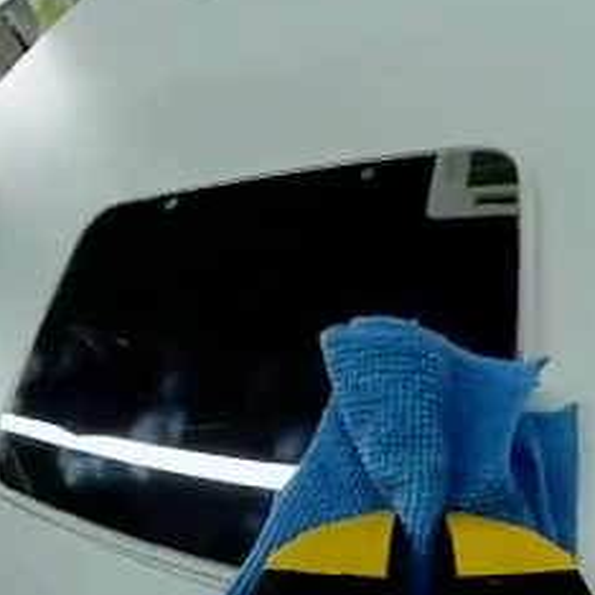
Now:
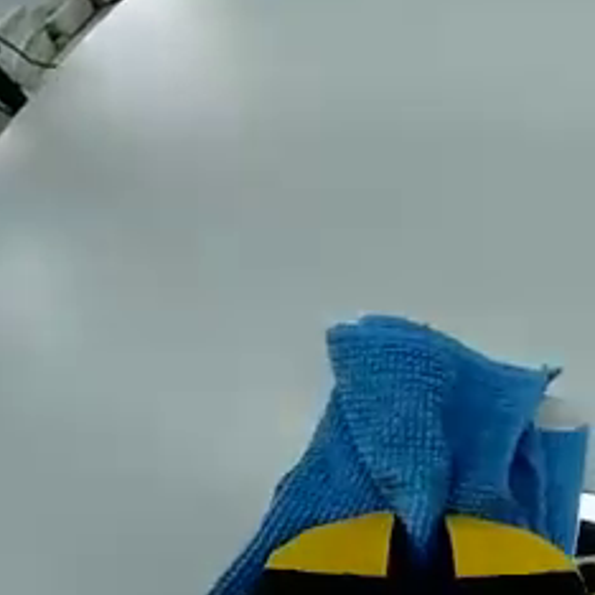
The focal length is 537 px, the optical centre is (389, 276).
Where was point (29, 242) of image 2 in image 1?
out of view
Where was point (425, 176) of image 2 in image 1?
[148, 110]
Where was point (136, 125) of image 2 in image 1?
[10, 145]
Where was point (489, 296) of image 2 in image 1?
[161, 145]
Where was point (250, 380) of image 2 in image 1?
[55, 221]
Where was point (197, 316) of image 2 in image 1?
[35, 210]
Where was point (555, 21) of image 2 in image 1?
[239, 17]
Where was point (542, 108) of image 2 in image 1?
[212, 61]
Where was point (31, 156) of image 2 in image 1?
out of view
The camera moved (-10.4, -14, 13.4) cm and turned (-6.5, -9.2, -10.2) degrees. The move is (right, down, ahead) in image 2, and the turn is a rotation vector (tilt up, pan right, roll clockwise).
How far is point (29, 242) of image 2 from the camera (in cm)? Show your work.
Match in image 1: out of view, so can't triangulate
Estimated depth ~ 30.9 cm
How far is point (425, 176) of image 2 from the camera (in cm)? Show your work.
Match in image 1: (148, 110)
Lens distortion: too large to triangulate
Estimated depth ~ 21.0 cm
